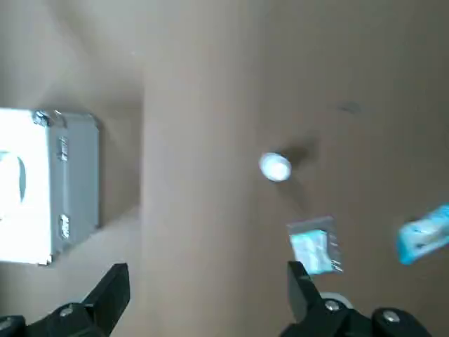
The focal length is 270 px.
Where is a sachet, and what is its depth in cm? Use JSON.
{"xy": [316, 249], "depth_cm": 55.9}
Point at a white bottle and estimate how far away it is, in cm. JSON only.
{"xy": [275, 167], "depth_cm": 45.6}
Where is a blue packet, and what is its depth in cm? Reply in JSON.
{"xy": [424, 234], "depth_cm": 53.7}
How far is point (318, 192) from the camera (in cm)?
54.7
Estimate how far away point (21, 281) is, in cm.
61.4
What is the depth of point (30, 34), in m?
0.54
